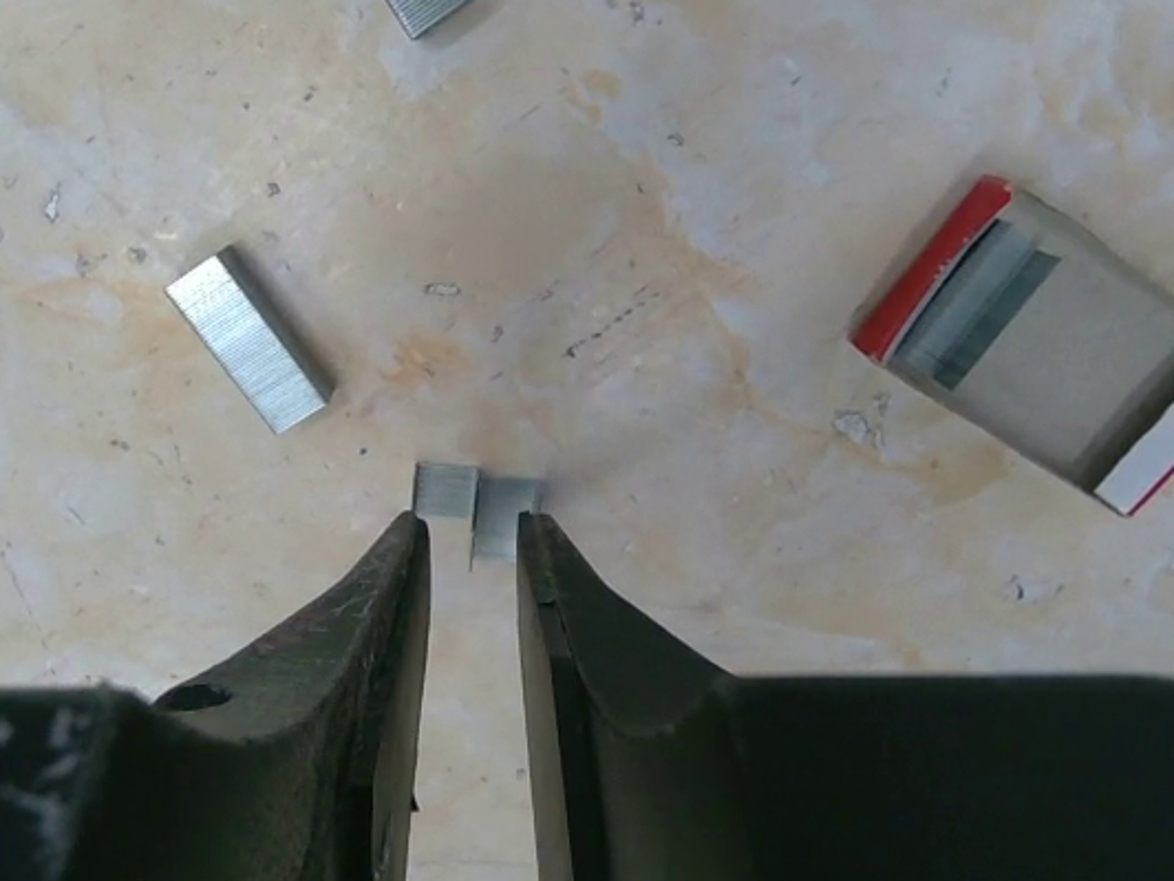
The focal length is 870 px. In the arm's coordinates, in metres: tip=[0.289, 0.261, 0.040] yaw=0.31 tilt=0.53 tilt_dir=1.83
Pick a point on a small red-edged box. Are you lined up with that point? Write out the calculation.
Small red-edged box: pixel (1016, 321)
Going straight down, the gripper lands at: (474, 466)
Gap right in the picture ~ 0.104 m
Gap up in the picture ~ 0.031 m
Picture right, in the arm's axes = (cos(yaw), sin(yaw)) = (cos(0.31), sin(0.31)) = (0.952, 0.305)
Picture up, in the arm's axes = (-sin(yaw), cos(yaw)) = (-0.305, 0.952)
Move = gap right * picture right + gap up * picture up = 0.104 * (0.952, 0.305) + 0.031 * (-0.305, 0.952) = (0.090, 0.061) m
Goal = tip + move = (0.289, 0.261) + (0.090, 0.061) = (0.379, 0.322) m
Length of the move = sqrt(0.090**2 + 0.061**2) = 0.109 m
Lined up (within 0.02 m)? 0.109 >= 0.02, so no
